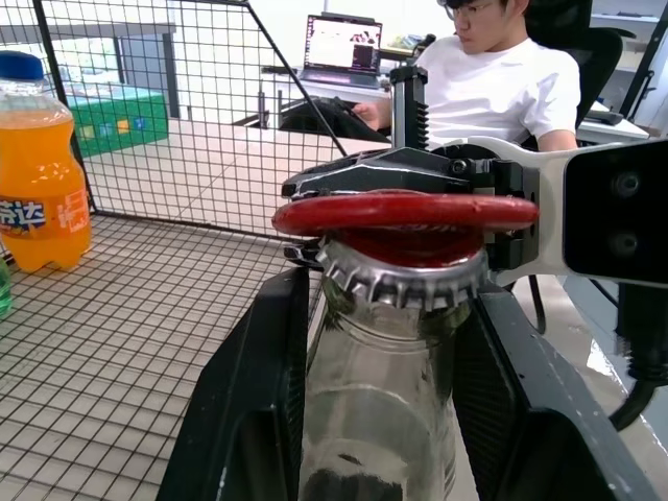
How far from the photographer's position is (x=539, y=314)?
314mm

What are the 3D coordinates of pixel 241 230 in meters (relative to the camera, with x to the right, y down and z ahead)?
(-0.094, -0.021, 0.416)

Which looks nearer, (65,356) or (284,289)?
(284,289)

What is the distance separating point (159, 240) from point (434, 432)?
1.185 ft

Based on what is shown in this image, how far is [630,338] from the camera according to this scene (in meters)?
0.129

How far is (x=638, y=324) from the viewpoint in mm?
126

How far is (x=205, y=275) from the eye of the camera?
13.64 inches

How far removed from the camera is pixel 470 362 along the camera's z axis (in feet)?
0.243

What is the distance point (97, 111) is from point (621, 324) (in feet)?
1.970

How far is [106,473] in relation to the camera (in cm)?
19.6

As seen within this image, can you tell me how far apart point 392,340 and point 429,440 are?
0.029 m

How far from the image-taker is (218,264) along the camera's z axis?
361 mm

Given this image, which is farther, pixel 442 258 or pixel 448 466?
pixel 448 466

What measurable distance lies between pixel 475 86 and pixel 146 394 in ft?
3.148

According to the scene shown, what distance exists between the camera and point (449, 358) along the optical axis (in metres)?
0.078

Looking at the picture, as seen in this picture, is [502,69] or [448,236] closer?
[448,236]

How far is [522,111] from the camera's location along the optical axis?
92.7 centimetres

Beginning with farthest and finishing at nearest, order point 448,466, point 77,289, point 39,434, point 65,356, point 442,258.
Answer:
point 77,289
point 65,356
point 39,434
point 448,466
point 442,258

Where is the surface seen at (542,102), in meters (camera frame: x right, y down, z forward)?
(0.454, -0.325, 0.898)

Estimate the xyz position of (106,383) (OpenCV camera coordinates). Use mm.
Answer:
(-135, 79, 242)

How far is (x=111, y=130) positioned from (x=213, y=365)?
60.0cm

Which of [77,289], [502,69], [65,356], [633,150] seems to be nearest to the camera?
[633,150]

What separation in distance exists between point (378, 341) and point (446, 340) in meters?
0.013
